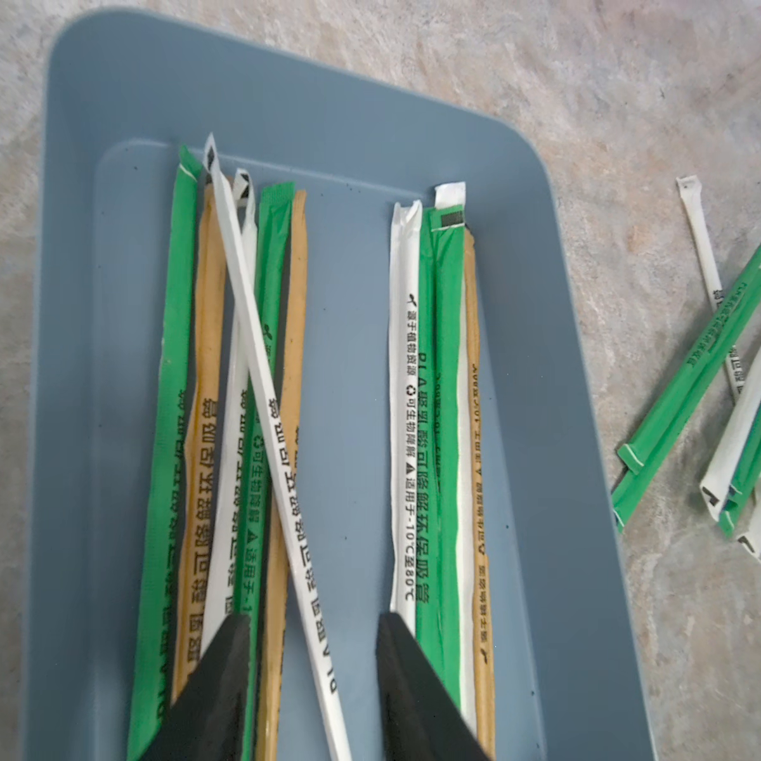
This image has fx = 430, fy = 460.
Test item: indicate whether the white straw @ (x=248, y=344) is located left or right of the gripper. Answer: left
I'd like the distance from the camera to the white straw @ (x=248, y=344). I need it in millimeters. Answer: 142 millimeters
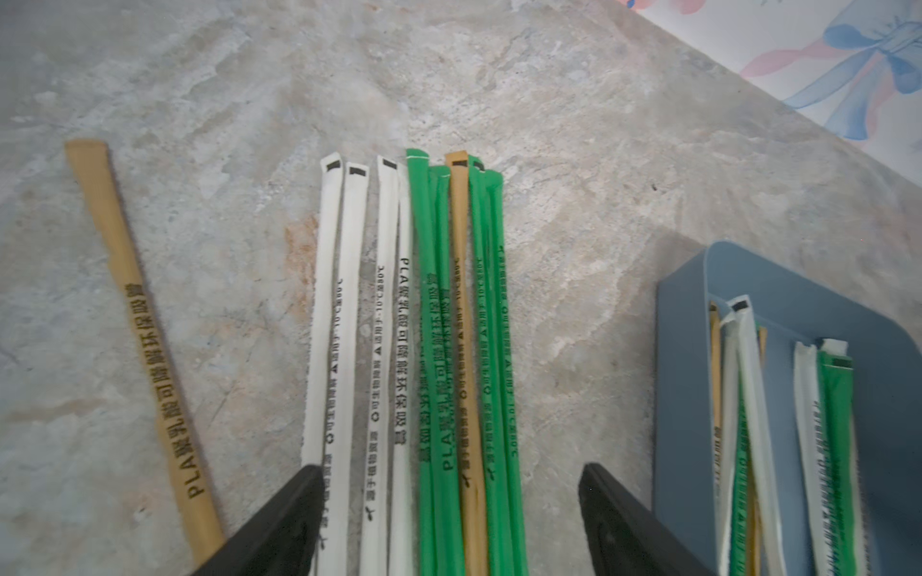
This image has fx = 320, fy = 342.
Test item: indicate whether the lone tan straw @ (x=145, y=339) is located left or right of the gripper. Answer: left
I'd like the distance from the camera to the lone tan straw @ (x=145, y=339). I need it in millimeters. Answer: 138 millimeters
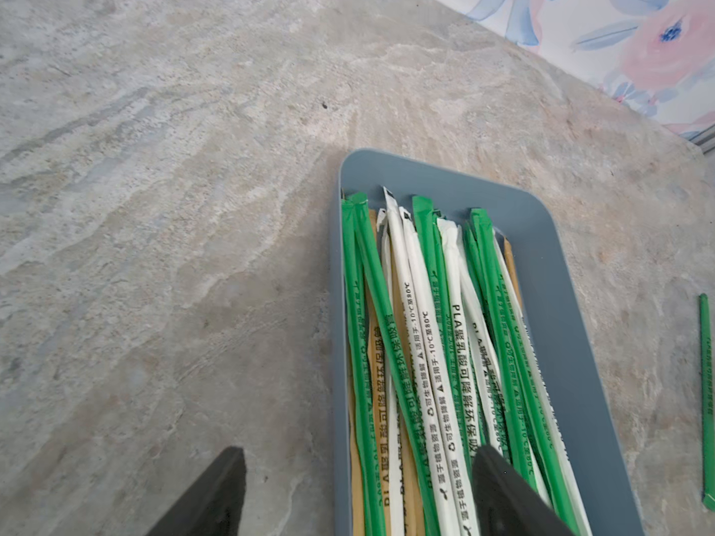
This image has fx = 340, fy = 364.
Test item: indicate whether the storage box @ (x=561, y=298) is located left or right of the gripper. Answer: right
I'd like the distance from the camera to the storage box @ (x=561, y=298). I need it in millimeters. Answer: 258 millimeters
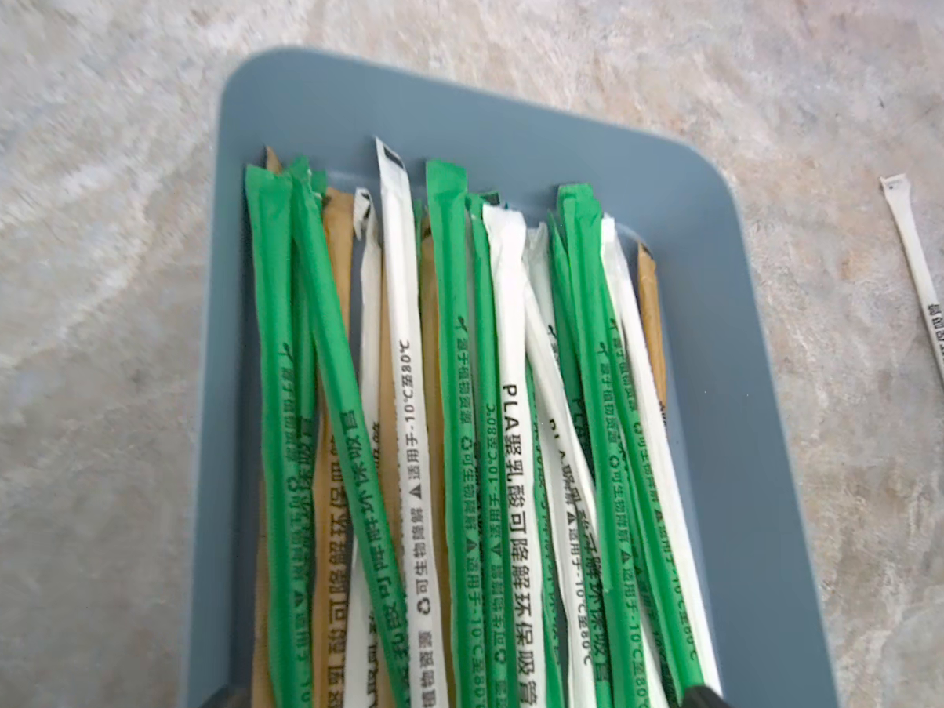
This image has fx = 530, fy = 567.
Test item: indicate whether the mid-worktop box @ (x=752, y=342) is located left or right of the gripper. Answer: right
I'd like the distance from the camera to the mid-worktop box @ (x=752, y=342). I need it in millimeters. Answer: 197 millimeters
